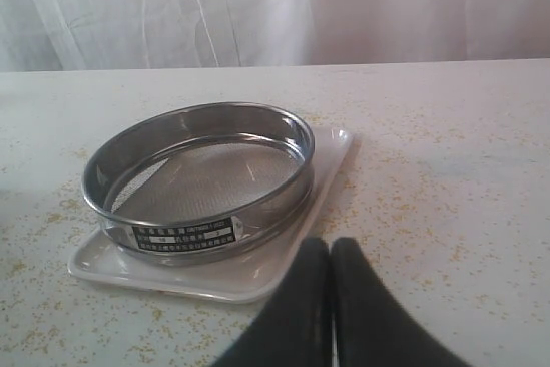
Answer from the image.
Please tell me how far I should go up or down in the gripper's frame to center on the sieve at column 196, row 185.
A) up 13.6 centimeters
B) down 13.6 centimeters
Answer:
B
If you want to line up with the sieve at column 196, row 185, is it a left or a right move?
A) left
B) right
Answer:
A
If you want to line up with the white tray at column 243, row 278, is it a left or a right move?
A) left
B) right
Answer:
A
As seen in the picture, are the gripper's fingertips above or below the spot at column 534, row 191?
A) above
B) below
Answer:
B
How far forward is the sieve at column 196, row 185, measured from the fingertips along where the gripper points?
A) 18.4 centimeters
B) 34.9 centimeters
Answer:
B
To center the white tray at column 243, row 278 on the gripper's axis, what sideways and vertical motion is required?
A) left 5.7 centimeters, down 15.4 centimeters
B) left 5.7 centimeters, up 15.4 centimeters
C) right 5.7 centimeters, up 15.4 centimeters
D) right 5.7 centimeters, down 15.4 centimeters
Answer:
A
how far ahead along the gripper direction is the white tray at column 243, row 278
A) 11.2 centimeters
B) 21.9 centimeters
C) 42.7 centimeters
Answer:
B
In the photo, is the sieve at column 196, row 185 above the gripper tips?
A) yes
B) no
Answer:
A
